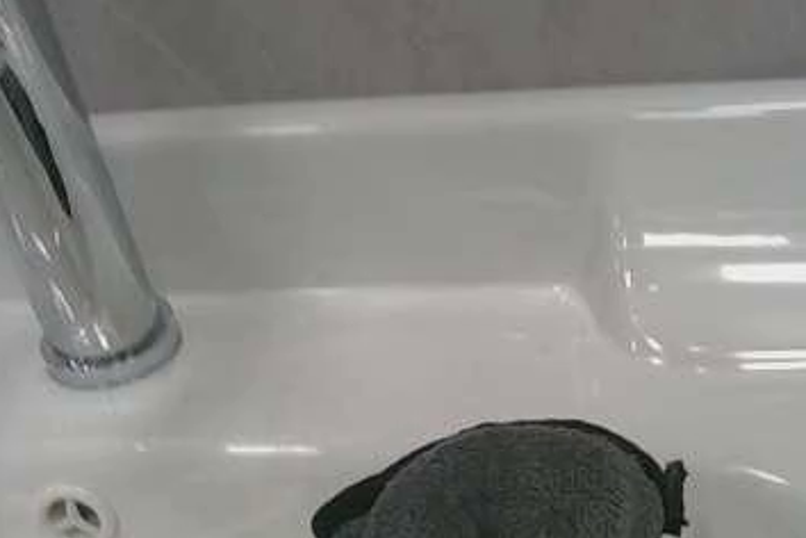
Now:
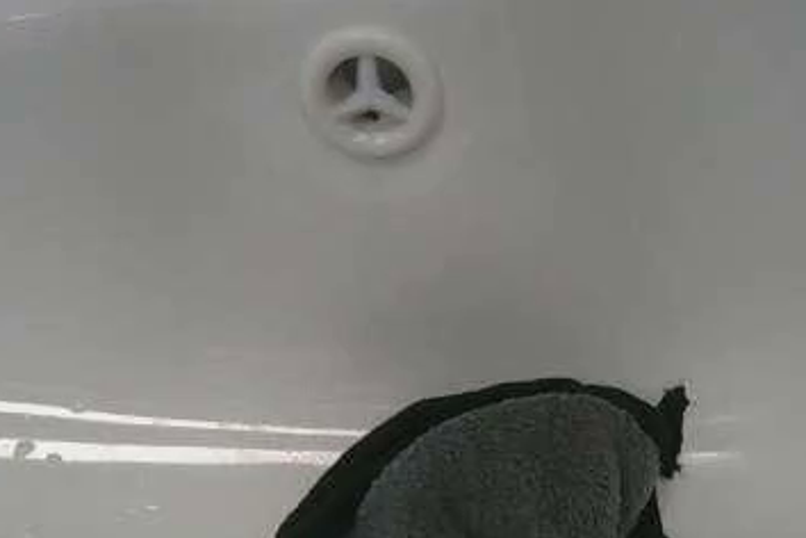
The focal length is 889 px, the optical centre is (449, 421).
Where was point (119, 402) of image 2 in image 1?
out of view
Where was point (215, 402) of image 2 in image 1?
out of view
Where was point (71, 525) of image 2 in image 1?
out of view
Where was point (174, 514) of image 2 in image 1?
out of view
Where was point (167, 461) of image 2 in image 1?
out of view
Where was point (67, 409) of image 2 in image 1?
out of view
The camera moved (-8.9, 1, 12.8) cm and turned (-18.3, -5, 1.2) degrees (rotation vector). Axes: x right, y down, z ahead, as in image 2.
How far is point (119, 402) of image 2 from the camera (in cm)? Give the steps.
Match in image 1: out of view, so can't triangulate
Depth by eye ≈ 24.3 cm
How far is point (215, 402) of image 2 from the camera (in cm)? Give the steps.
Match in image 1: out of view, so can't triangulate
Depth by eye ≈ 24.1 cm
